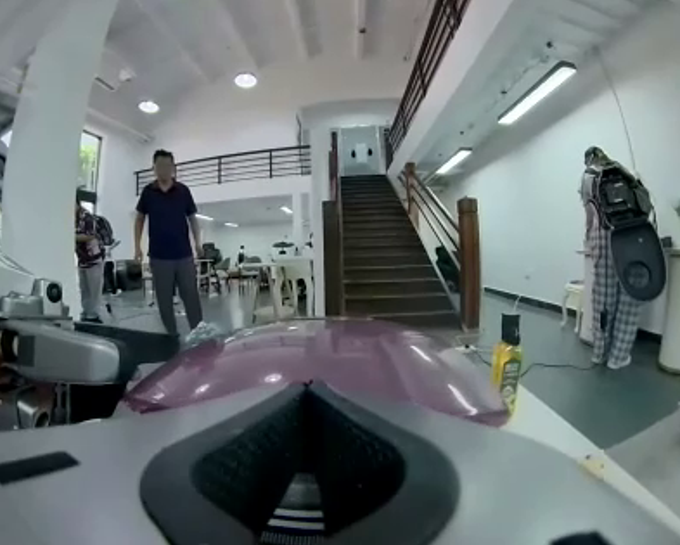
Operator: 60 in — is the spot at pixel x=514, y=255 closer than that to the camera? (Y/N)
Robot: N
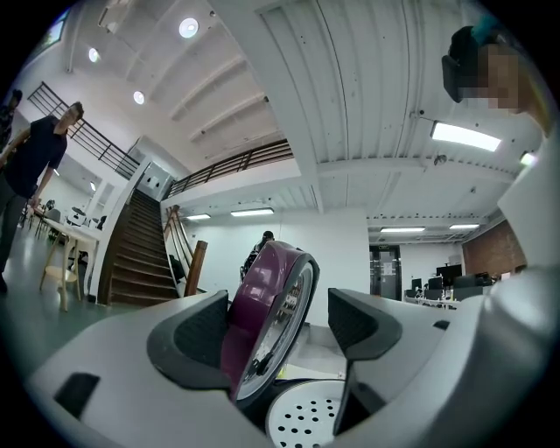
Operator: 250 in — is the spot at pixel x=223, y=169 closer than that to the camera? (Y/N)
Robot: Y
